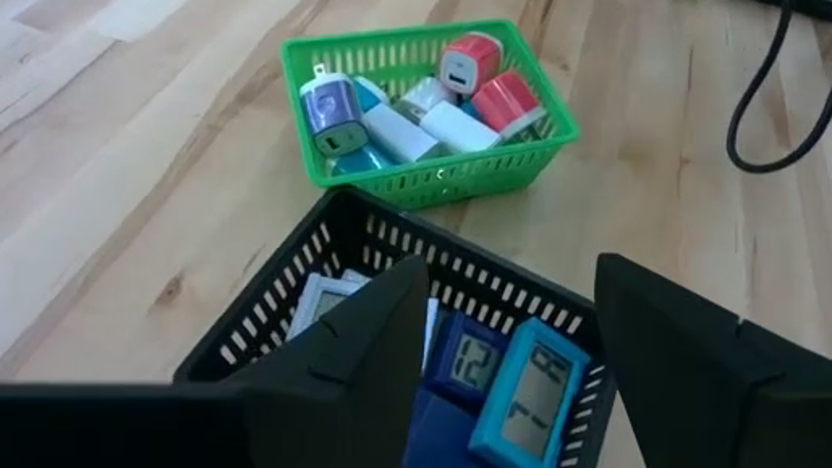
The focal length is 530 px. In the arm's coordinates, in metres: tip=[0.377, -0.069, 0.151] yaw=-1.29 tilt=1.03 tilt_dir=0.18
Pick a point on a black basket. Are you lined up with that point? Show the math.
Black basket: pixel (326, 266)
Going straight down, the gripper lands at: (442, 431)
Offset right in the image ~ -0.060 m
Offset up in the image ~ 0.078 m
Image right, in the arm's axes = (cos(yaw), sin(yaw)) = (cos(-1.29), sin(-1.29)) = (0.277, -0.961)
Image up, in the arm's axes = (-sin(yaw), cos(yaw)) = (0.961, 0.277)
Move = offset right * image right + offset up * image up = -0.060 * (0.277, -0.961) + 0.078 * (0.961, 0.277) = (0.058, 0.079) m
New position = tip + move = (0.377, -0.069) + (0.058, 0.079) = (0.435, 0.010) m
Distance to move = sqrt(0.058**2 + 0.079**2) = 0.098 m
Lined up (within 0.02 m)? 0.098 >= 0.02, so no
